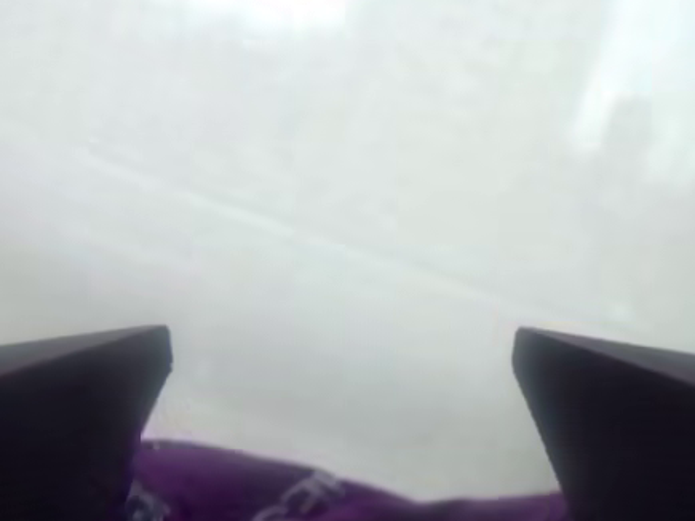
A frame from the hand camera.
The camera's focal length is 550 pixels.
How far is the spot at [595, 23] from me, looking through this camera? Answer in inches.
14.2 inches

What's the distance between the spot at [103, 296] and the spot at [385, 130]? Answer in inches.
11.0 inches

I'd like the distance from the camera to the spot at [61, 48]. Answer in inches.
14.7 inches

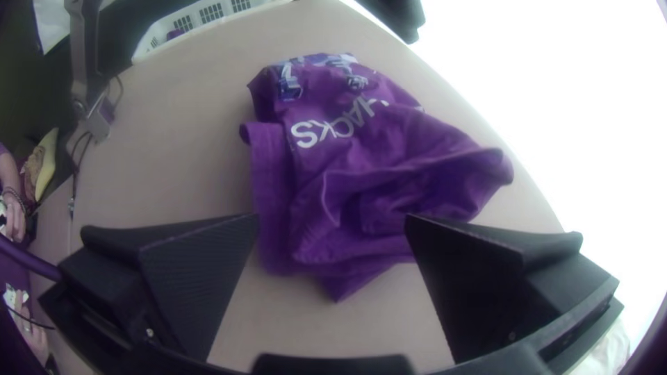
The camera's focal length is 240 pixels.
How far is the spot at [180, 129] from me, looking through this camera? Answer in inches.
12.9 inches

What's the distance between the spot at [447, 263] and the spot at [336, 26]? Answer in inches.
21.4 inches

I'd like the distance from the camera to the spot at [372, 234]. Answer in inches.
6.7 inches

